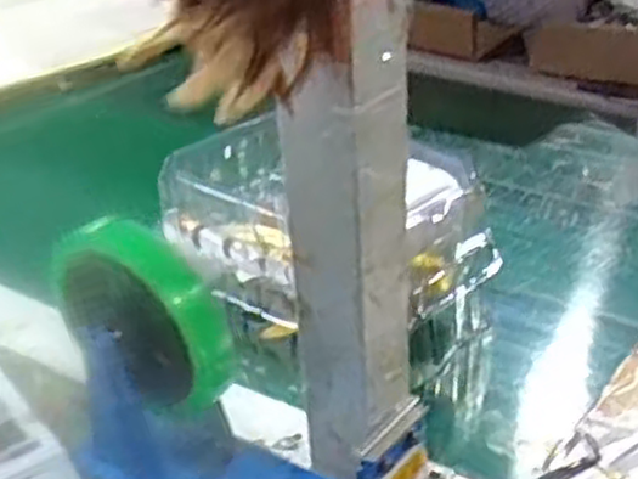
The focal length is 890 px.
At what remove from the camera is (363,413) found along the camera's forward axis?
1.406ft

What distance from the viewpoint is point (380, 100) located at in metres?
0.375

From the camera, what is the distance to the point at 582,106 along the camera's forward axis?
3.287 feet

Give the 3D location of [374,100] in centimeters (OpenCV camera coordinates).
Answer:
(2.4, -5.5, 37.1)

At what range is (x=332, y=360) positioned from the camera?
16.80 inches

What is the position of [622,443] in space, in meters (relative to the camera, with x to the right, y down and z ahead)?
(0.164, 0.109, 0.455)

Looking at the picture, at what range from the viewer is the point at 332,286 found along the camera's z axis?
1.338ft

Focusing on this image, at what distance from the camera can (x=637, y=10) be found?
99.1 centimetres

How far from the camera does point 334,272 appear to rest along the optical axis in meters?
0.404

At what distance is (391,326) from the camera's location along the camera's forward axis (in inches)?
16.74

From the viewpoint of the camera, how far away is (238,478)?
1.420ft

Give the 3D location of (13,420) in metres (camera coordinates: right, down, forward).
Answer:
(-0.141, 0.086, 0.435)
